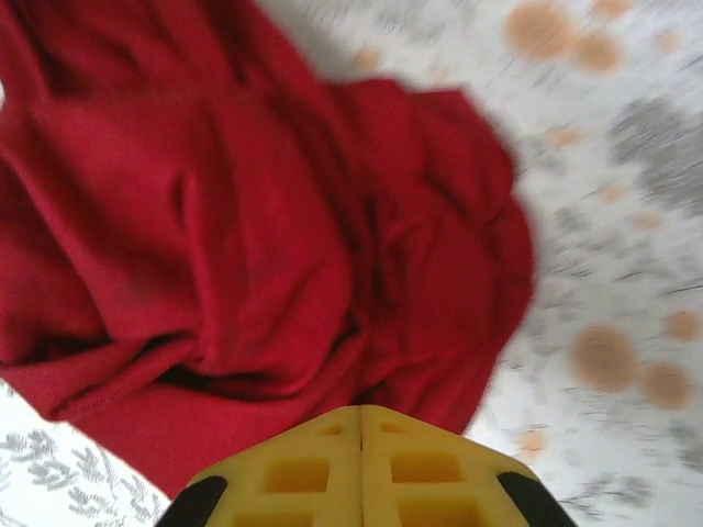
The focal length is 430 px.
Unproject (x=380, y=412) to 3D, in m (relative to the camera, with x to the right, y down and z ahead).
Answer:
(0.005, 0.030, 0.085)

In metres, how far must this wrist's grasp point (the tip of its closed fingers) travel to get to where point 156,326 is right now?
0.097

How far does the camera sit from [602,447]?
0.821 ft

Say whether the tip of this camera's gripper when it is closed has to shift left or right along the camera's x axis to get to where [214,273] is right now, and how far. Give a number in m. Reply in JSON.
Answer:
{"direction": "left", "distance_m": 0.050}

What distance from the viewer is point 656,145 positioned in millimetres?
279

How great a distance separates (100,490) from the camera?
242 millimetres

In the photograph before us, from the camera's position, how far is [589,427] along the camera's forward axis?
9.91 inches

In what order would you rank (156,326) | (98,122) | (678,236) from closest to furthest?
(98,122) < (156,326) < (678,236)

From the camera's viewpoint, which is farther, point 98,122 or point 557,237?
point 557,237

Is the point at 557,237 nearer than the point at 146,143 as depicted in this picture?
No

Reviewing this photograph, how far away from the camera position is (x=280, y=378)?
17.6 cm

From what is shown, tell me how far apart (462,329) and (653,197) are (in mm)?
168

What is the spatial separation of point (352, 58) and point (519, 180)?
136 millimetres

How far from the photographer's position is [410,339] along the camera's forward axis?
214 mm

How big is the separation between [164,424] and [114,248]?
85 mm

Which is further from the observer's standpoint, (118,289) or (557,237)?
(557,237)

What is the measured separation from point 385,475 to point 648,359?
10.34 inches

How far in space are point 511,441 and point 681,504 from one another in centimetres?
10.3

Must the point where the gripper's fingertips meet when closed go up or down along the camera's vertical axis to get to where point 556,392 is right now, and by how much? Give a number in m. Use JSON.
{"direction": "down", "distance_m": 0.042}

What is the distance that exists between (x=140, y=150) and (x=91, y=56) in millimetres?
92

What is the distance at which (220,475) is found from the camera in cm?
6.4

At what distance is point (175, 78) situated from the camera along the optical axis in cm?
19.4

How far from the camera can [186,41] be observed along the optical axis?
0.196 m

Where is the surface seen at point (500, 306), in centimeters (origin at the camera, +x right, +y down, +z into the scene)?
(7.9, 2.4, 23.3)

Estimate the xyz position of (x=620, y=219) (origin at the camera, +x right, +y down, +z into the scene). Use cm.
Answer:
(16.9, -2.8, 27.1)

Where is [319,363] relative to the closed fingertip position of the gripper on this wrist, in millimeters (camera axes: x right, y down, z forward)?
(-16, 5, 82)

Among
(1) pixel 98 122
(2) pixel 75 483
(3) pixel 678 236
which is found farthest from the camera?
(3) pixel 678 236
